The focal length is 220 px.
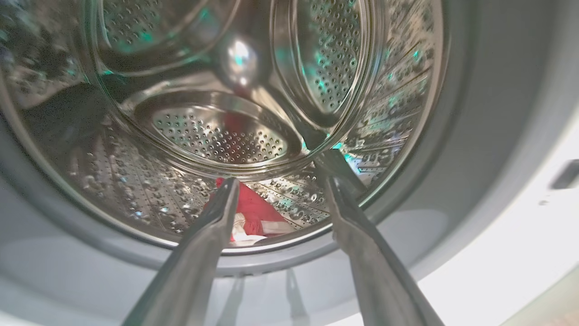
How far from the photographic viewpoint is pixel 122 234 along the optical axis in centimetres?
21.0

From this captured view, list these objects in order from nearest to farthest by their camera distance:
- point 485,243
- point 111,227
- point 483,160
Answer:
point 483,160 < point 485,243 < point 111,227

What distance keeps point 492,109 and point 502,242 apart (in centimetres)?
11.9

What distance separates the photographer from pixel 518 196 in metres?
0.139

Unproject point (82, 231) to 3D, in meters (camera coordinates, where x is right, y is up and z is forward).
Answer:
(-0.170, -0.060, 0.178)

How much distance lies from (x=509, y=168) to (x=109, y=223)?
0.309 m

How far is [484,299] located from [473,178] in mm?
140

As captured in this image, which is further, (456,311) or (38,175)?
(456,311)

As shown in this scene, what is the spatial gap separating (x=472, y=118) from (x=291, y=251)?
0.202m

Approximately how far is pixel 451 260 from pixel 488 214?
5.1cm

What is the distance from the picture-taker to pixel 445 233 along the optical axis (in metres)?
0.150

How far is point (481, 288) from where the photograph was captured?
0.187m

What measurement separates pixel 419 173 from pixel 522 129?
0.072 m

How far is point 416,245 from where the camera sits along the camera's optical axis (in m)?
0.166

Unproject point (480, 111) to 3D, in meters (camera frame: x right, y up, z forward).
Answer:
(0.112, 0.027, 0.125)

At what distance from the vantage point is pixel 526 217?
153mm

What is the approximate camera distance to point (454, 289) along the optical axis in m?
0.193

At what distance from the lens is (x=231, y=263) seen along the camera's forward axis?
0.238 m

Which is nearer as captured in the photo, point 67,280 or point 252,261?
point 67,280

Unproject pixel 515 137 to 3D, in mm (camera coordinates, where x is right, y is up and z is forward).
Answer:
(118, 11, 109)

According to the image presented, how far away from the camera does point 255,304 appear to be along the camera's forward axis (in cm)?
20.5

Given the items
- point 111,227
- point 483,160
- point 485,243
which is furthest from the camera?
point 111,227
